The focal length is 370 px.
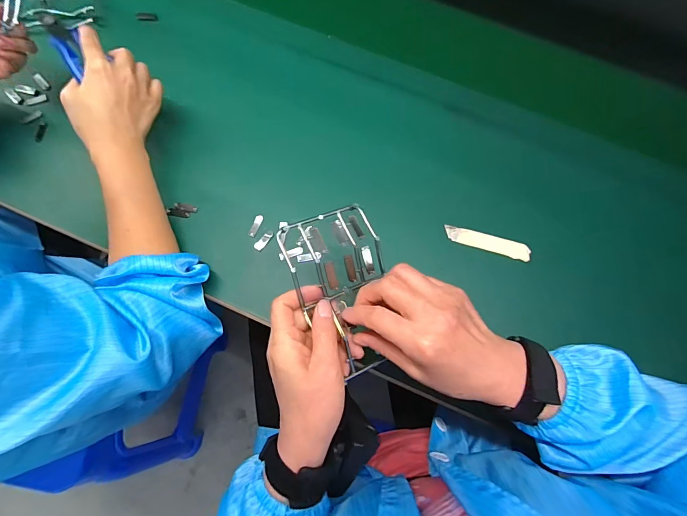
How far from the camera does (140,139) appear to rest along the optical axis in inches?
15.52

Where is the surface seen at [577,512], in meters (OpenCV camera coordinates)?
(0.157, 0.171, 0.246)

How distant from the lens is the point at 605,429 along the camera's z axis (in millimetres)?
276

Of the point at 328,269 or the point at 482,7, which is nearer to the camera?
the point at 328,269

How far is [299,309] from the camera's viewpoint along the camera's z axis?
0.324m

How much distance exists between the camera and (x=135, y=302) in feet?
1.162

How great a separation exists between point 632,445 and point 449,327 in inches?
6.87

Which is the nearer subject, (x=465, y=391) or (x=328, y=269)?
(x=465, y=391)

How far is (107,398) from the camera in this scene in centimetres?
32.1

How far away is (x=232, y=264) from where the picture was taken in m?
0.431

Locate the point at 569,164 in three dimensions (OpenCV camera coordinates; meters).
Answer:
(0.289, -0.119, 0.468)

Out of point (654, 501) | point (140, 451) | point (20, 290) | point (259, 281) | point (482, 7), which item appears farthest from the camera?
point (482, 7)

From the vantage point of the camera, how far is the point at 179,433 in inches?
36.81

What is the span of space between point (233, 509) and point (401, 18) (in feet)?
2.015

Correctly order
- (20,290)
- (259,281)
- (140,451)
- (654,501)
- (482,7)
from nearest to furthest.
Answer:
(654,501), (20,290), (259,281), (140,451), (482,7)

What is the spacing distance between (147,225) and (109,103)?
0.126m

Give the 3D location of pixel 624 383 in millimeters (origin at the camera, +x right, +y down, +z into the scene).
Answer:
(218, 97, 285)

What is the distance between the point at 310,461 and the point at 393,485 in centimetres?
9.9

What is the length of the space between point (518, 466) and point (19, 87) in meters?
0.712

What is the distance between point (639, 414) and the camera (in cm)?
27.6

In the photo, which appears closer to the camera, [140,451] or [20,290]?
[20,290]

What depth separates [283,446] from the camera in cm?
28.8

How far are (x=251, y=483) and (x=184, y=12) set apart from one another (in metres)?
0.597
